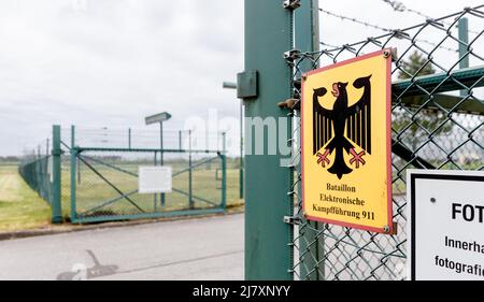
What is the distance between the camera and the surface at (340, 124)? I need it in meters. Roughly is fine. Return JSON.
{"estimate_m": 1.2}

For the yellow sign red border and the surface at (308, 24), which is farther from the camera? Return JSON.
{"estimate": "surface at (308, 24)"}

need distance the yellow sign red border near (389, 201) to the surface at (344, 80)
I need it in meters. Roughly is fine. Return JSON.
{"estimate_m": 0.3}

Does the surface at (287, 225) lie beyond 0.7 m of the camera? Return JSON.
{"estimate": true}

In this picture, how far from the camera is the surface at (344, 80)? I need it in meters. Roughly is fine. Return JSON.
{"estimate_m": 1.2}

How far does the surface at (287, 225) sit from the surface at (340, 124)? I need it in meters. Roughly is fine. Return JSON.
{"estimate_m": 0.3}

